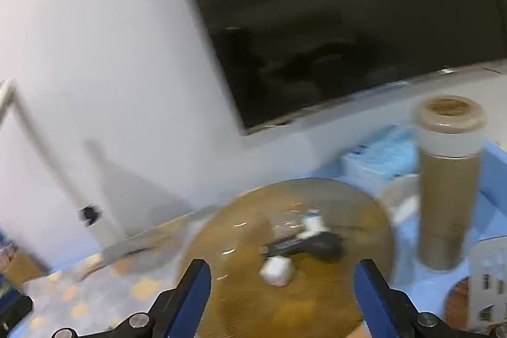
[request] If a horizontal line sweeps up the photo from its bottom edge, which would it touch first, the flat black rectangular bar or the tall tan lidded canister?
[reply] the flat black rectangular bar
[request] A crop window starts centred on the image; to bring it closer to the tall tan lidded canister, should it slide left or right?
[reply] right
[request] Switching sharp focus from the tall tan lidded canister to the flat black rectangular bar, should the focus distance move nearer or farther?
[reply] farther
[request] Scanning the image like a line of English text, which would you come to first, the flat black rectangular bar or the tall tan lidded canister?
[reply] the flat black rectangular bar
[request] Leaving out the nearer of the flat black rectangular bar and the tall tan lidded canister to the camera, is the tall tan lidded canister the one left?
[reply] no
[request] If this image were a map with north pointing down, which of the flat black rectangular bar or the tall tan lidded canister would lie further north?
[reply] the flat black rectangular bar
